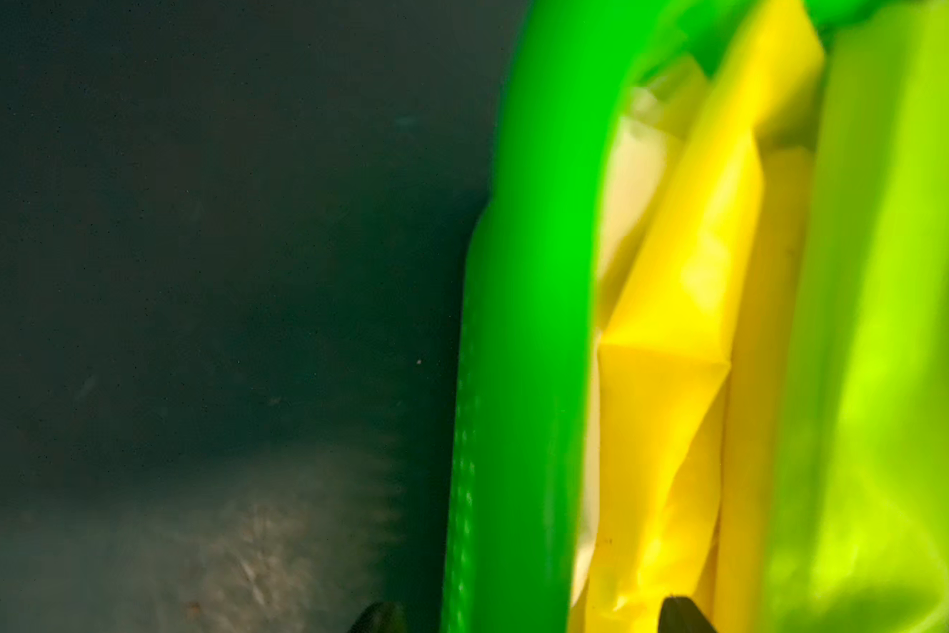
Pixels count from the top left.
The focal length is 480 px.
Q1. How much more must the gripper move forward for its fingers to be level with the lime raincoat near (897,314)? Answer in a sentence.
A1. The gripper's remaining advance to be level with the lime raincoat near (897,314) is 18 millimetres.

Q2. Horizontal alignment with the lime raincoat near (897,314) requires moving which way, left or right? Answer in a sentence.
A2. For alignment with the lime raincoat near (897,314), the direction of travel is right.

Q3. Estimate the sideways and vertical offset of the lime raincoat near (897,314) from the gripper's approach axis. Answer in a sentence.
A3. To center the lime raincoat near (897,314) on the tool axis, the gripper moves 68 millimetres right and 47 millimetres up.

